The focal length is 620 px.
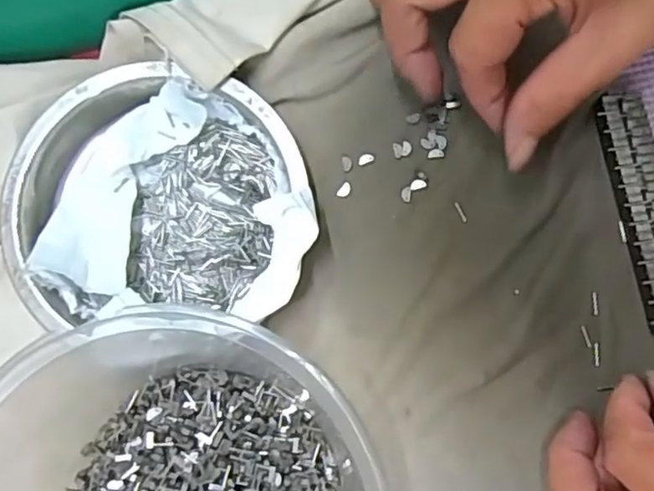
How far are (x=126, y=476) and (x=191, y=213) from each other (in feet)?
0.360

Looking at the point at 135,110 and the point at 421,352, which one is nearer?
the point at 421,352

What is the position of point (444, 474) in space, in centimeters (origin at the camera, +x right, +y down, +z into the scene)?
(4.6, 8.9, 23.9)

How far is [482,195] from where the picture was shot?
259 millimetres

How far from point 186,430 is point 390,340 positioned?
87mm

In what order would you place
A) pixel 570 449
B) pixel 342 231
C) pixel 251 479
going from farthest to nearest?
pixel 342 231 → pixel 251 479 → pixel 570 449

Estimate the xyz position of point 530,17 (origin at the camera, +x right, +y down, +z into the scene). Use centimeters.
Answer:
(6.6, -7.4, 20.0)

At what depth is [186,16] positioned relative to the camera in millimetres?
261

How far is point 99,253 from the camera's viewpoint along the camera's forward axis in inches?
10.43

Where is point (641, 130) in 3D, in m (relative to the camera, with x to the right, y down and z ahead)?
(0.130, -0.048, 0.251)

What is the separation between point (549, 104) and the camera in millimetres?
220

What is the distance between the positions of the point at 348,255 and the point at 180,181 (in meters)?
0.083

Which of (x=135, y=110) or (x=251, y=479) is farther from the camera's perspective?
(x=135, y=110)

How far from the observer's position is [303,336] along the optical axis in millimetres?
259

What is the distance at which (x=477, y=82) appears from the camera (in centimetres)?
22.4

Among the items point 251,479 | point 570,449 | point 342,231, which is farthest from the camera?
point 342,231

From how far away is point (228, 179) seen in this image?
0.907ft

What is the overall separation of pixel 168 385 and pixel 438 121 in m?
0.157

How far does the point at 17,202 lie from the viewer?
0.258 m

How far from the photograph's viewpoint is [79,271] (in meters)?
0.261

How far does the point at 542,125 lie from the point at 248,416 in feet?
0.522

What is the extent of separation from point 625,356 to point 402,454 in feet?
0.319
